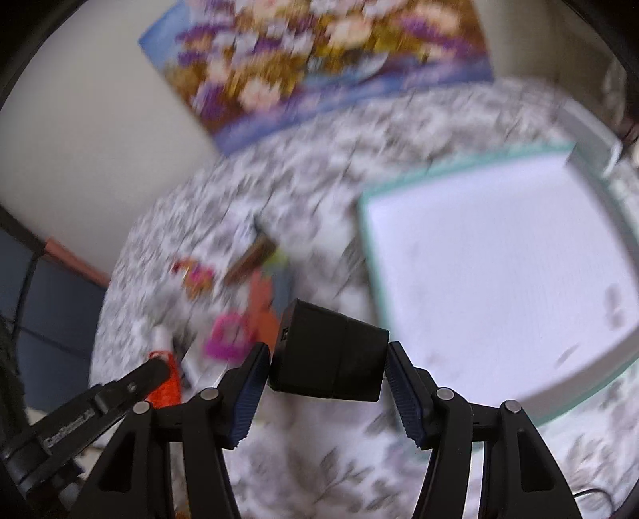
Which is closer to the camera if you compare point (384, 302) and point (171, 345)?
A) point (171, 345) B) point (384, 302)
B
Looking at this photo, what's the depth of point (327, 111)?
A) 8.0cm B) 17.5cm C) 82.7cm D) 38.0cm
D
How far off is point (352, 464) from whoever took this picture?
A) 133.4cm B) 15.6cm C) 65.2cm D) 31.9cm
B
Which one is more in the foreground, point (245, 253) or point (161, 193)?
A) point (161, 193) B) point (245, 253)
B
How far does point (422, 240) lie from the point of view of this shot?
A) 4.8cm B) 2.3cm C) 10.1cm D) 21.0cm
D
Determine the distance from point (171, 345) to point (161, 193).
A) 256.9cm B) 55.1cm C) 118.9cm
B
